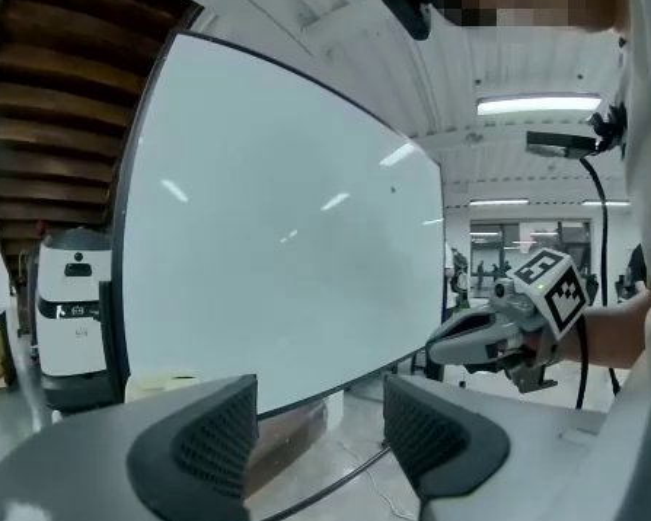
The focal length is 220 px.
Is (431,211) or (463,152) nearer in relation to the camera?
(431,211)

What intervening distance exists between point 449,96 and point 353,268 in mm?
2369

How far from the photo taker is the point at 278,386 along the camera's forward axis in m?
0.459

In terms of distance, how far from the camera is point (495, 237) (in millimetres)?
4018

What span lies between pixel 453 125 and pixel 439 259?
2.285 m

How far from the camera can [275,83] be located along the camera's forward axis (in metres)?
0.471

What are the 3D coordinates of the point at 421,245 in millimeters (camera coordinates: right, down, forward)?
(395, -65, 867)

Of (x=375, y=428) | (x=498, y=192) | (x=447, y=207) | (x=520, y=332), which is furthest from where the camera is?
(x=447, y=207)

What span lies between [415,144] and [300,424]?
1.556 metres

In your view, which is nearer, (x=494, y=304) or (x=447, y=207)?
(x=494, y=304)

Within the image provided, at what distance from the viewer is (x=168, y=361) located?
32.6 centimetres

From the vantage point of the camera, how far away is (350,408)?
5.281 ft

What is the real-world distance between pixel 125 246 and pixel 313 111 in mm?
547

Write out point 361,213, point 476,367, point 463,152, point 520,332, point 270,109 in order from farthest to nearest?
point 463,152, point 361,213, point 270,109, point 476,367, point 520,332

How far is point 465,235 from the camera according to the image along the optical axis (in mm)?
4101

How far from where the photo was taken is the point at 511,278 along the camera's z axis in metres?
0.226

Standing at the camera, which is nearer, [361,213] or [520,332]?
[520,332]

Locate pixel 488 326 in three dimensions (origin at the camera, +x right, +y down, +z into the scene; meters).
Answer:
(0.187, 0.074, 0.213)

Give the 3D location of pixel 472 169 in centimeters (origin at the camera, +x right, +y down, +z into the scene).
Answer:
(248.3, -156.2, 322.4)

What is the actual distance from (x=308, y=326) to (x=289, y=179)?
352 millimetres

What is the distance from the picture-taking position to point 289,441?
3.211 feet

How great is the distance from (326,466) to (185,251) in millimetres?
1445

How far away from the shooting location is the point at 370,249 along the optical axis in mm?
662
